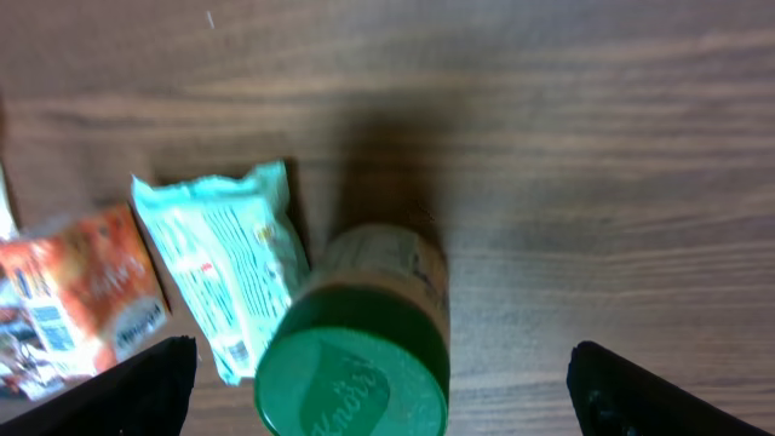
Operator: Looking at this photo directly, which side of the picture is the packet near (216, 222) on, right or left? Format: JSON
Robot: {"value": "left"}
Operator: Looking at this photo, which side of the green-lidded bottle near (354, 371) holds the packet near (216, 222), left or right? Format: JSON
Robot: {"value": "left"}
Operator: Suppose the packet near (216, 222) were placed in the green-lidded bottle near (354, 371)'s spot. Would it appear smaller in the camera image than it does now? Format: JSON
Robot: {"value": "no"}
